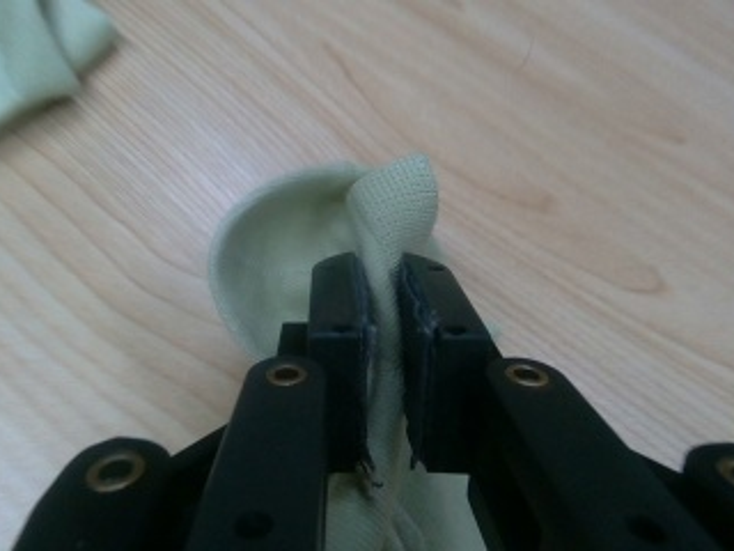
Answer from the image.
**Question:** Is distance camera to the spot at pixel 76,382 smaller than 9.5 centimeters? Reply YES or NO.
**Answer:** NO

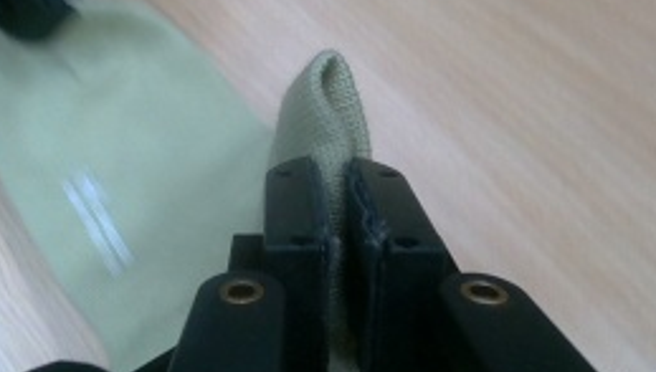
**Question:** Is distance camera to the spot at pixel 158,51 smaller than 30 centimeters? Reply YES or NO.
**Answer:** YES

